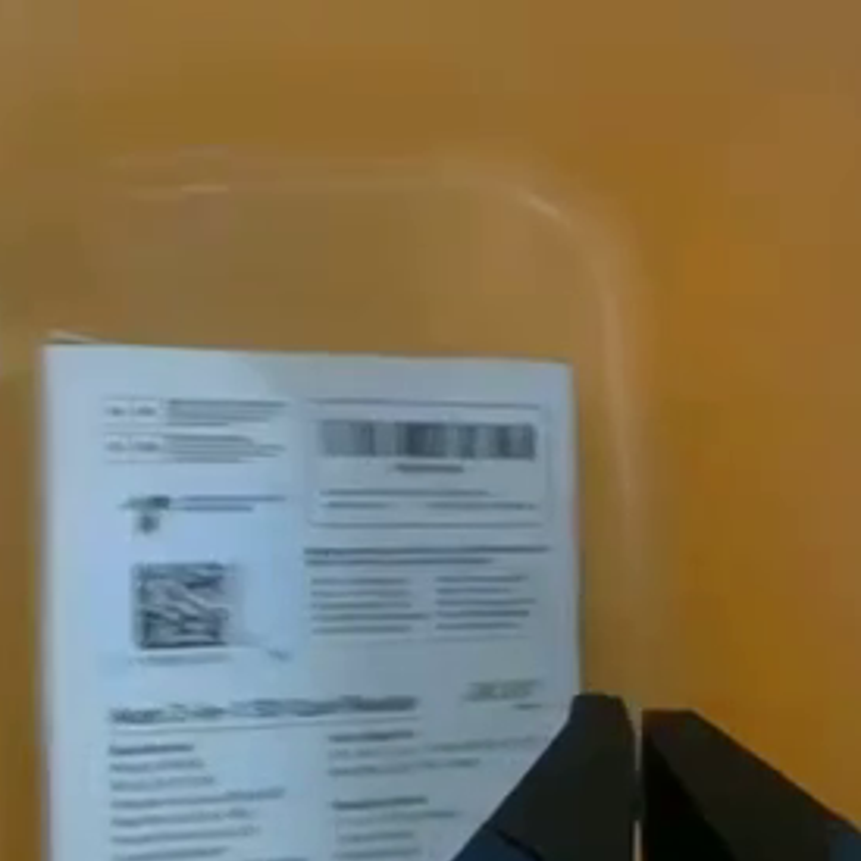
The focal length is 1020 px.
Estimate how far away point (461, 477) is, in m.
0.17
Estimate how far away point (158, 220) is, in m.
0.17
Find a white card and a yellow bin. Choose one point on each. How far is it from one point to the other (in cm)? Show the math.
White card: at (311, 530), depth ≈ 16.1 cm
Yellow bin: at (615, 183), depth ≈ 18.8 cm
Difference across the image ≈ 8.2 cm
Depth difference = 18.8 - 16.1 = 2.7 cm
Total distance = √(difference across the image² + depth difference²) = √(8.2² + 2.7²) = 8.6 cm
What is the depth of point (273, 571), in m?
0.16
